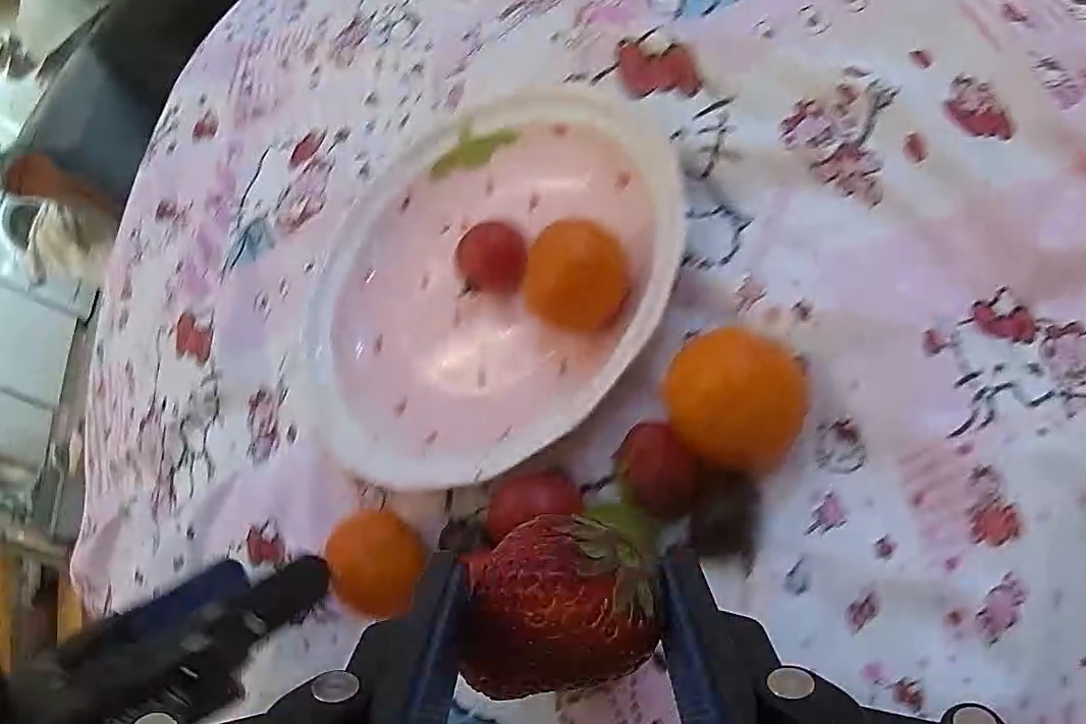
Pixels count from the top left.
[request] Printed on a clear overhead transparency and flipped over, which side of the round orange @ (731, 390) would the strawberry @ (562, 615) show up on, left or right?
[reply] right
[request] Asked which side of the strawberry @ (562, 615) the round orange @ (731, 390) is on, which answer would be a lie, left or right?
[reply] left
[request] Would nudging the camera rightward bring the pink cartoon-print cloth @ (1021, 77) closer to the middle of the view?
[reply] yes
